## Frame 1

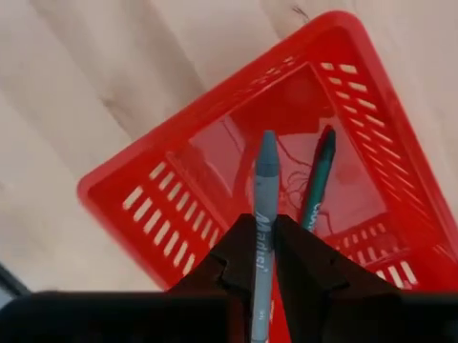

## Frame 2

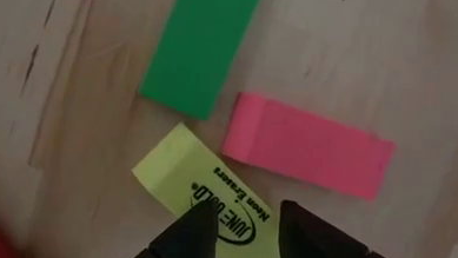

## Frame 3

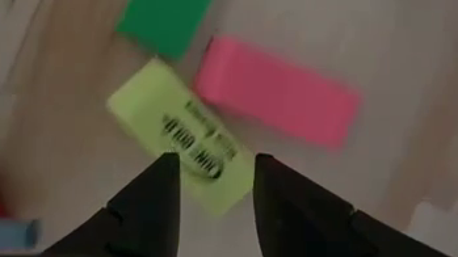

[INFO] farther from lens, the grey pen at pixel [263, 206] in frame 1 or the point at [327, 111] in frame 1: the point at [327, 111] in frame 1
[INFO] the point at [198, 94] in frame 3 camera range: 12.6 centimetres
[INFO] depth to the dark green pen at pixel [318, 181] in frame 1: 15.5 centimetres
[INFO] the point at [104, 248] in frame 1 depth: 20.1 centimetres
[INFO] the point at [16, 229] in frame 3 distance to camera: 10.8 centimetres
